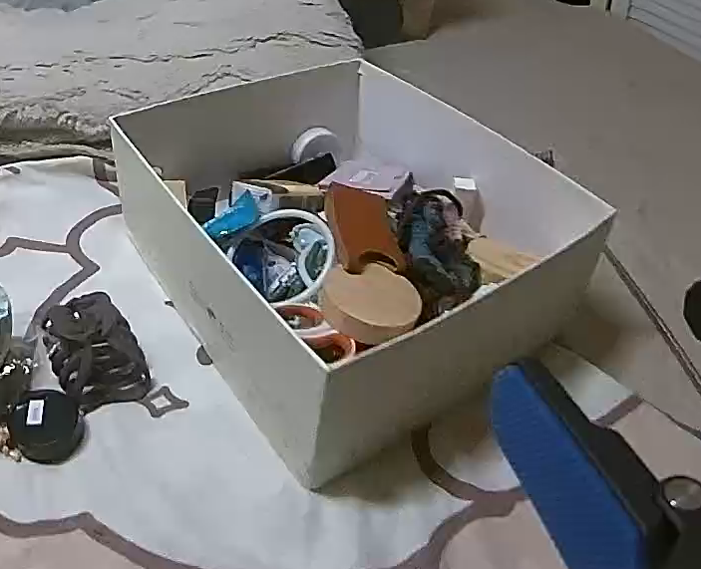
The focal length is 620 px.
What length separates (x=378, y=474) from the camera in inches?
14.55

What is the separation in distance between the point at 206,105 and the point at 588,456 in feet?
1.578

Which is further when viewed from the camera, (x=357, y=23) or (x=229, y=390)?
(x=357, y=23)

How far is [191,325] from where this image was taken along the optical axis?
439mm

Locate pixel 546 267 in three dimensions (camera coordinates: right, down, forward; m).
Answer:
(0.123, -0.007, 0.370)

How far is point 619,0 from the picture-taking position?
1.063 metres

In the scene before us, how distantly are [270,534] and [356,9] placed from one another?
2.570ft

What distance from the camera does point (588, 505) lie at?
0.087 m

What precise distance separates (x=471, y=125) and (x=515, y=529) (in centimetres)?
32.0

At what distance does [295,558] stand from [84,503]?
12.7 cm

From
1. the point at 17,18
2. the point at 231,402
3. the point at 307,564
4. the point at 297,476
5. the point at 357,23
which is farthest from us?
the point at 357,23

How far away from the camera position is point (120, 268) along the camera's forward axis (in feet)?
1.589

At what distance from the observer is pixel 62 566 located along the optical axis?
0.292 metres

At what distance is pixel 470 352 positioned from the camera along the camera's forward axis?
36.9cm

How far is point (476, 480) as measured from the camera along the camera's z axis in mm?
367

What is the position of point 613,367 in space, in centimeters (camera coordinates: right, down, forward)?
(21.1, 7.1, 45.7)

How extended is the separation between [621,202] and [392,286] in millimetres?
372

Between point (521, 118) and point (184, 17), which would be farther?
point (521, 118)

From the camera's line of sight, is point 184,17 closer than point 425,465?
No

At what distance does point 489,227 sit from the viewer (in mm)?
526

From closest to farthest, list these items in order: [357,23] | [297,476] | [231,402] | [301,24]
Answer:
[297,476], [231,402], [301,24], [357,23]

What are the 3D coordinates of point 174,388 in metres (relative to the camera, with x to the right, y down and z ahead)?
(-0.117, 0.072, 0.401)

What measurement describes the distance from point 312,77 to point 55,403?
14.65 inches
